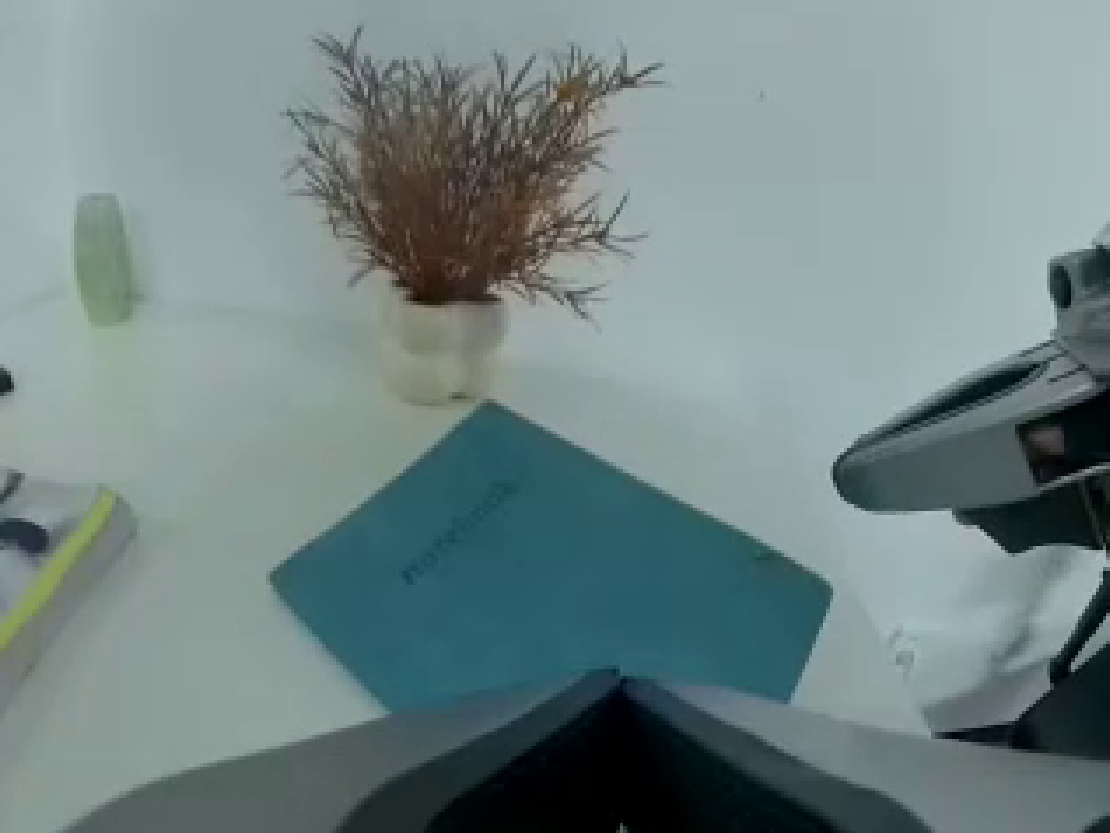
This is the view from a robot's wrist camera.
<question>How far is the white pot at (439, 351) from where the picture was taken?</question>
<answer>about 38.0 centimetres</answer>
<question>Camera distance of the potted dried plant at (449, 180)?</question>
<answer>about 33.9 centimetres</answer>
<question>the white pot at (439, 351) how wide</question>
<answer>about 8.9 centimetres</answer>
